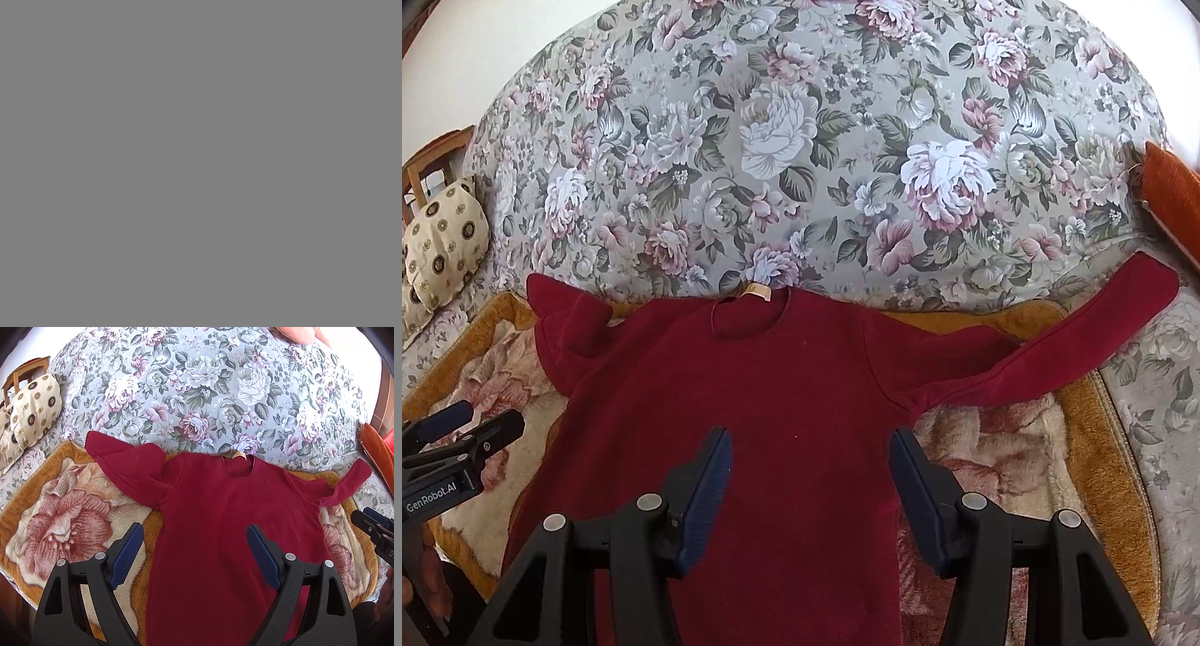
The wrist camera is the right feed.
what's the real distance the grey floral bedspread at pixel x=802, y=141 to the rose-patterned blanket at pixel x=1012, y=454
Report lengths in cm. 41.9 cm.
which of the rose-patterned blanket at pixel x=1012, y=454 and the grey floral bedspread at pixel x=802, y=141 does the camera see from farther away The grey floral bedspread.
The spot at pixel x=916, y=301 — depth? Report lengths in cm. 41.9 cm.
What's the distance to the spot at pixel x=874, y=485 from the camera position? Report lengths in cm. 22.9 cm.
